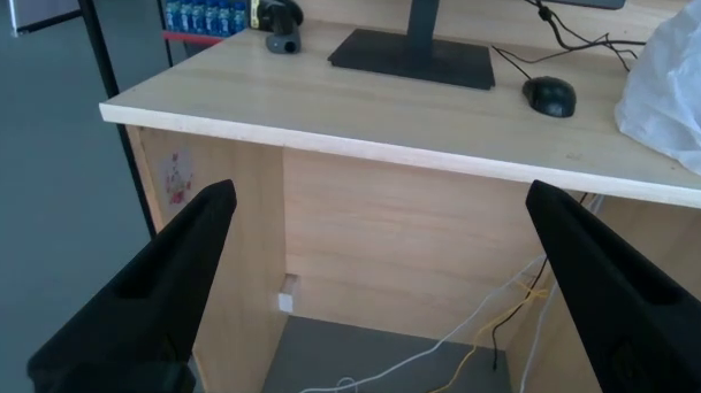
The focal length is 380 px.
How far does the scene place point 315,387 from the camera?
3.583 feet

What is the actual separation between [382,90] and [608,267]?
0.406m

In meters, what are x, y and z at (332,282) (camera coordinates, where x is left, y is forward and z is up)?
(0.058, 1.155, -0.264)

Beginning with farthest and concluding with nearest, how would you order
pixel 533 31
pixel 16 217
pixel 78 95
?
pixel 78 95 → pixel 16 217 → pixel 533 31

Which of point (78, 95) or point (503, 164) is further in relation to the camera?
point (78, 95)

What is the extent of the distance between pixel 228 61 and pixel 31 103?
2325 millimetres

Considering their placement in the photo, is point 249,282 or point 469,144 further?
point 249,282

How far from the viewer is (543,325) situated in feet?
3.239

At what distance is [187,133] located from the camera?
493mm

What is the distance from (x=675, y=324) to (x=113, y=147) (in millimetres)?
2225

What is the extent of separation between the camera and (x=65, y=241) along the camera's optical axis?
1.492 meters

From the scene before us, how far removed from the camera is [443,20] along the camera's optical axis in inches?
28.28

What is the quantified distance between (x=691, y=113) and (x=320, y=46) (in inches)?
18.42

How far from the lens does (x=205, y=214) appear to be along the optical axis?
108mm

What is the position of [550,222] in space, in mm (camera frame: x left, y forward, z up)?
(-63, 119, -8)

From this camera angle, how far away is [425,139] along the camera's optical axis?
0.365m

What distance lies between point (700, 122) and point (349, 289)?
37.09 inches

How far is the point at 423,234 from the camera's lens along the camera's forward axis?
3.288 feet

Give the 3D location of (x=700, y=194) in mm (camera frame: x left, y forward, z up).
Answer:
(-311, 333, 2)

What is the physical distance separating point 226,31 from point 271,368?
124.8 centimetres

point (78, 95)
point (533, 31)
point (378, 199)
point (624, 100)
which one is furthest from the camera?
point (78, 95)

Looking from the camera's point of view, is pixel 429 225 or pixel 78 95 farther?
pixel 78 95

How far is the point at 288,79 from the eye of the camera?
46.9 cm
